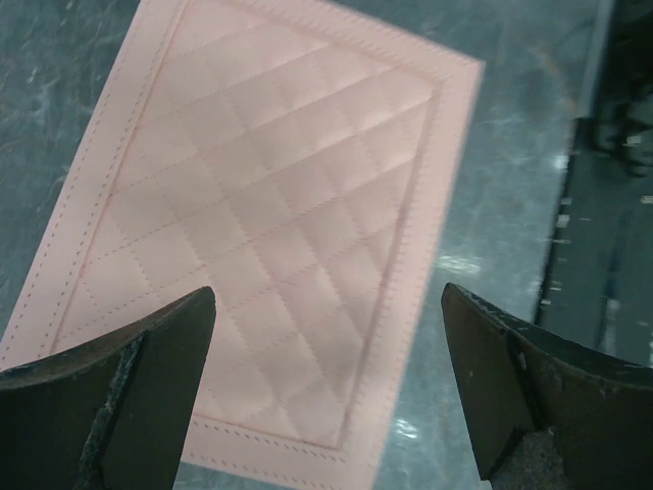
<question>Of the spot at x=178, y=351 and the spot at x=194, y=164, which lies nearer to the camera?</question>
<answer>The spot at x=178, y=351.</answer>
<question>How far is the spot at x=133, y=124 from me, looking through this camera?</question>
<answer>239 millimetres.</answer>
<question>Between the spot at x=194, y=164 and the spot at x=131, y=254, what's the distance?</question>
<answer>64 millimetres.</answer>
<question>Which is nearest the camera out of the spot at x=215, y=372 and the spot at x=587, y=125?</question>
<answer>The spot at x=215, y=372.</answer>
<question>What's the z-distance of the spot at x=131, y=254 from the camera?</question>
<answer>223 millimetres.</answer>
